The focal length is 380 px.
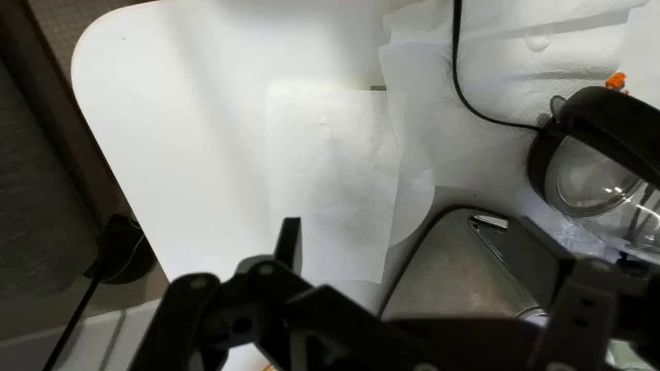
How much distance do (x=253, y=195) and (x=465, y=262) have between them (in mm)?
271

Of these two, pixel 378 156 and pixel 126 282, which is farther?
pixel 126 282

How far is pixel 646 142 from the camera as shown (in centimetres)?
35.8

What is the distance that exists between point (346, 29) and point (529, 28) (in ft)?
0.649

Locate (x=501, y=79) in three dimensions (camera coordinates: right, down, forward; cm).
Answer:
(19.7, -12.7, 44.3)

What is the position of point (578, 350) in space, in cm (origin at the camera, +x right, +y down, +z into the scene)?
(4.8, 3.2, 7.4)

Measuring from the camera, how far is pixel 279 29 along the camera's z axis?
1.283 ft

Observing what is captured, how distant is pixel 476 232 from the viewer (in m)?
0.473

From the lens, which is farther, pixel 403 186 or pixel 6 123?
pixel 6 123

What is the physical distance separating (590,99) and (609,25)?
0.266ft

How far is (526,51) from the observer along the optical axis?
423 millimetres

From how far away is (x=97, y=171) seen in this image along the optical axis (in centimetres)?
103.2

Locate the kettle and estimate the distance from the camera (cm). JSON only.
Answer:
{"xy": [592, 175], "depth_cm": 49.6}

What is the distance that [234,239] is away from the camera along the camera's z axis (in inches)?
19.01

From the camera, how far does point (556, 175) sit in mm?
482

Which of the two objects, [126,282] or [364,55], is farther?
[126,282]

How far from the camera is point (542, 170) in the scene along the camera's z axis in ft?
1.579

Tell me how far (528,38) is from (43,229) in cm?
106.7
